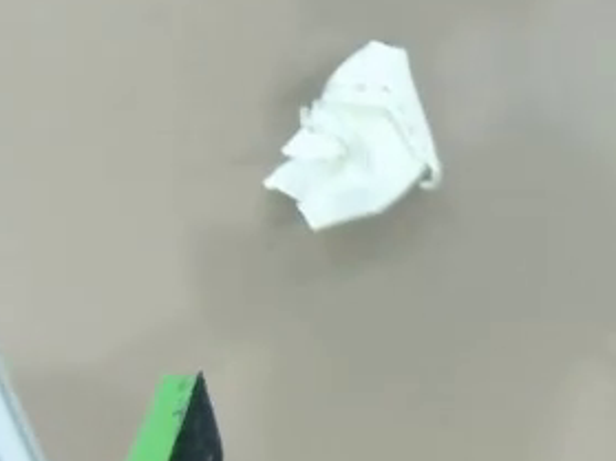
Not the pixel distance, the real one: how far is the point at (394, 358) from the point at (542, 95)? 10.5 cm
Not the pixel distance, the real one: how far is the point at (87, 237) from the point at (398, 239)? 11.5 cm
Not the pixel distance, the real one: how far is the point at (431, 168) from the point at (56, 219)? 14.0 cm
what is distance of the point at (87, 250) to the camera 29.3 cm
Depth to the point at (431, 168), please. 26.8 cm
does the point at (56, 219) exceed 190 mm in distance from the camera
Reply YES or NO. YES
